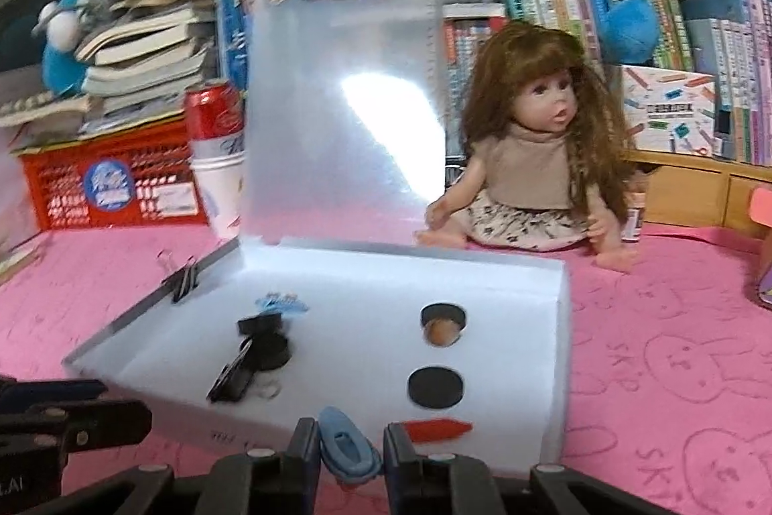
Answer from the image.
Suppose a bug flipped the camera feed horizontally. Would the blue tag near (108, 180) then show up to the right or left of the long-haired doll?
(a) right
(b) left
(a)

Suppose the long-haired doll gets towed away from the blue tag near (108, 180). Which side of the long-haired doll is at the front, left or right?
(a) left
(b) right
(b)

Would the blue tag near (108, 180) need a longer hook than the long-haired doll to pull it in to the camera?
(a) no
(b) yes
(b)

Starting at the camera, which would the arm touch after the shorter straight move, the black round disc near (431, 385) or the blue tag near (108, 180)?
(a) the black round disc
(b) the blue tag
(a)

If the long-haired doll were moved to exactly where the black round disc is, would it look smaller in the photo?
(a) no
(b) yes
(a)

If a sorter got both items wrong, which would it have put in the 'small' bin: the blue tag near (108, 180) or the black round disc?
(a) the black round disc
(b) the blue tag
(b)

